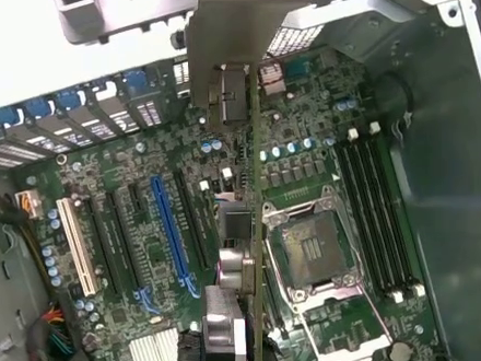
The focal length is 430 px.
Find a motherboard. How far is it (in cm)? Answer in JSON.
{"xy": [124, 208], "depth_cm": 37.9}
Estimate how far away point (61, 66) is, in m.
0.228
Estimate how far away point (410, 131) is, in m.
0.342
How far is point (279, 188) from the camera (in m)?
0.381
